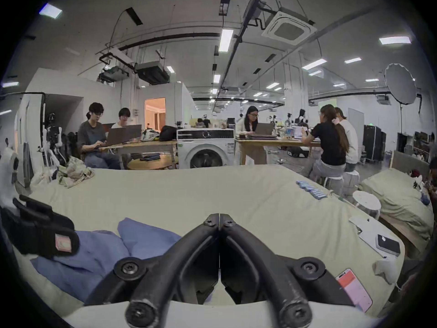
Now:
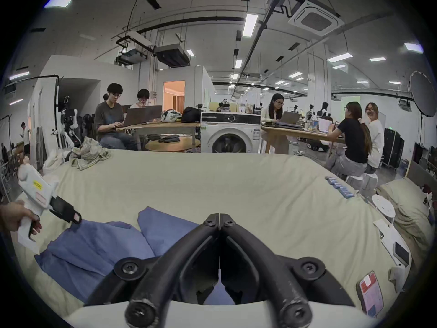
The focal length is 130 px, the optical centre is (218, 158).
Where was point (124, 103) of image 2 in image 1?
[107, 121]
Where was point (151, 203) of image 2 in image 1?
[130, 215]
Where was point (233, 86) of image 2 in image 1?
[213, 101]
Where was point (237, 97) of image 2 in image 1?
[218, 111]
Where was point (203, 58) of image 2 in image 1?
[183, 74]
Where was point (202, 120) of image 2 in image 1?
[178, 137]
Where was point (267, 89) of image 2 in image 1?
[247, 101]
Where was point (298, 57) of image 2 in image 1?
[275, 68]
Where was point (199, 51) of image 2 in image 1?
[178, 68]
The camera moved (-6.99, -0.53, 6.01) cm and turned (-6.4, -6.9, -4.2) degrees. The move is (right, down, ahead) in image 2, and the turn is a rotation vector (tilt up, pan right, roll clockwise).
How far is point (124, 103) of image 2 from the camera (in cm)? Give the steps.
In image 1: (107, 121)
Lens distortion: too large to triangulate
Depth by eye ≈ 413.9 cm
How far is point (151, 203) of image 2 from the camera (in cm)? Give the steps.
In image 1: (130, 215)
Lens distortion: too large to triangulate
Depth by eye ≈ 36.6 cm
